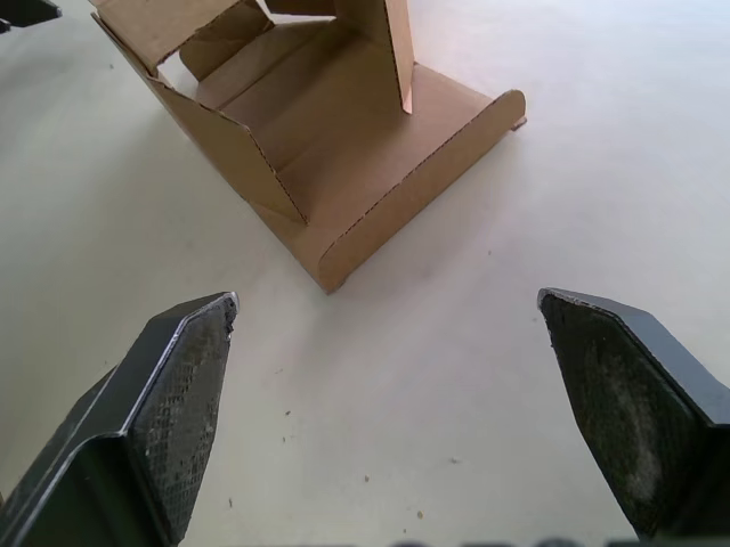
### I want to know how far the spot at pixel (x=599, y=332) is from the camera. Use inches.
Close to 3.1 inches.

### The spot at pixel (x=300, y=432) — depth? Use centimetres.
I'd say 13.9 centimetres.

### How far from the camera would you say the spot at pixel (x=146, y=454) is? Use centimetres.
5.9 centimetres.

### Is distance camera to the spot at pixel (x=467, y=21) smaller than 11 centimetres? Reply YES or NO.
NO

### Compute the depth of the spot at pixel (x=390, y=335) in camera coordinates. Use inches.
The depth is 5.7 inches.

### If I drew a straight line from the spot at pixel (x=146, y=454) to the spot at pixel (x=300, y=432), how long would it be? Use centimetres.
approx 8.5 centimetres

